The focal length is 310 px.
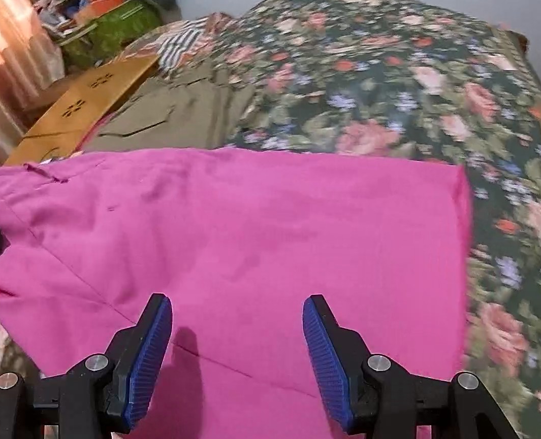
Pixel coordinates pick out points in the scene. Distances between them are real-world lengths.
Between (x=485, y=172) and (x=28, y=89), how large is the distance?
1901 mm

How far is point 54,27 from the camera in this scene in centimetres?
121.2

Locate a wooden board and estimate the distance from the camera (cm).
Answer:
(82,108), 67.6 cm

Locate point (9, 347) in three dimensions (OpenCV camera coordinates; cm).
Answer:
(-26.1, 13.2, 21.6)

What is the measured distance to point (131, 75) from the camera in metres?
0.728

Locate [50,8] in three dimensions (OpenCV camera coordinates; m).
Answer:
(-1.227, -1.256, 1.169)

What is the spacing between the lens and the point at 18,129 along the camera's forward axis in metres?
1.198

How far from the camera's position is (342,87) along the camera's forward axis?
1.100ft

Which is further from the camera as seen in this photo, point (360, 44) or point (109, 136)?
point (360, 44)

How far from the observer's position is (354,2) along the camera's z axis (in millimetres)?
546

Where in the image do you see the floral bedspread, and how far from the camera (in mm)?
(422, 83), 308 mm

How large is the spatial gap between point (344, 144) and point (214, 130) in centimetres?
15.1

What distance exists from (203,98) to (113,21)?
1344 millimetres

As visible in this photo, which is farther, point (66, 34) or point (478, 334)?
point (66, 34)

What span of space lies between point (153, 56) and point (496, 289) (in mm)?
968

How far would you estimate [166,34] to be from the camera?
958 mm

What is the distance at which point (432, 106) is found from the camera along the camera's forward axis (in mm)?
298

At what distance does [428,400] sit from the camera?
0.066 m

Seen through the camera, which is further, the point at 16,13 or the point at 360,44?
the point at 16,13
